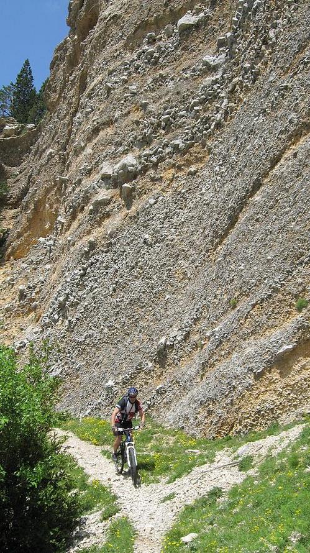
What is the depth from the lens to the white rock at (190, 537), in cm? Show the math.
Edge pixels: (181, 542), (197, 534)
Actual size parallel to the image plane ≈ 30.2 cm
Size in pixels = √((197 - 181)² + (542 - 534)²) = 18 px
Focal length ≈ 530 px
Distance from the camera = focal length × actual size / size in pixels = 530 × 30.2 / 18 = 889.2 cm
